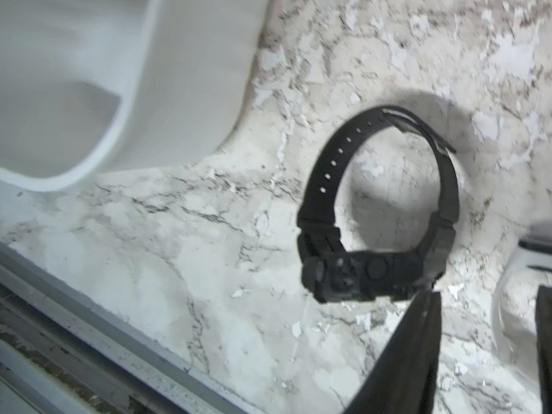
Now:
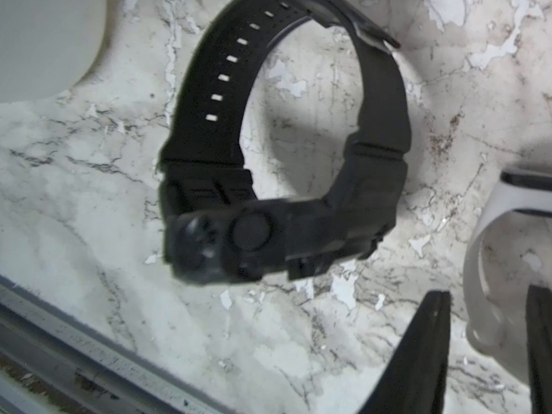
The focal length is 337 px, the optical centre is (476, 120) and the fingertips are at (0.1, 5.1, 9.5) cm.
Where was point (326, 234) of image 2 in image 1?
[415, 273]
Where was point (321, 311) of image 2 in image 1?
[374, 340]
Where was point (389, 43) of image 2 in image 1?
[448, 149]
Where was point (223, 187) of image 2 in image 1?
[328, 239]
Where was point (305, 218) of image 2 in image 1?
[404, 262]
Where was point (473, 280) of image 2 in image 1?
[494, 319]
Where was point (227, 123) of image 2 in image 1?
[330, 194]
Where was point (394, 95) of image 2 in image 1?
[452, 185]
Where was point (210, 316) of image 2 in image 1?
[281, 343]
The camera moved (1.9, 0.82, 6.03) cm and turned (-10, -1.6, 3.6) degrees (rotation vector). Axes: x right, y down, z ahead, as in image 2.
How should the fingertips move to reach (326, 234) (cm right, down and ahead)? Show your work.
Same point in image 1: (415, 273)
Lens distortion: small
Without the rotation = (415, 273) rotated by (10, 1.6, -3.6) degrees = (435, 209)
Shift in x = 435 − 326 = 109 px
Pixels from centre = 435 − 476 = -41 px
Depth = (focal length × move right − pixels from centre × move ahead) ÷ shift = (337 × 1.9 − (-41) × 6.03) ÷ 109 = (640.3 − (-247.23)) ÷ 109 = 887.53 ÷ 109 = 8.1 cm
Right of the camera ≈ -3.6 cm
Down from the camera ≈ 2.6 cm
From the fingertips = (right, down, depth) − fingertips = (-3.6, 2.6, 8.1) − (0.1, 5.1, 9.5) = (-3.7, -2.5, -1.4) cm
Between the fingers? no
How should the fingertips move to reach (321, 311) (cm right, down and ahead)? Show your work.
Same point in image 1: (374, 340)
Lens distortion: small
Without the rotation = (374, 340) rotated by (10, 1.6, -3.6) degrees = (404, 268)
Shift in x = 404 − 321 = 83 px
Pixels from centre = 404 − 476 = -72 px
Depth = (focal length × move right − pixels from centre × move ahead) ÷ shift = (337 × 1.9 − (-72) × 6.03) ÷ 83 = (640.3 − (-434.16)) ÷ 83 = 1074.46 ÷ 83 = 12.9 cm
Right of the camera ≈ -6.0 cm
Down from the camera ≈ 6.8 cm
From the fingertips = (right, down, depth) − fingertips = (-6.0, 6.8, 12.9) − (0.1, 5.1, 9.5) = (-6.1, 1.7, 3.4) cm
Between the fingers? no
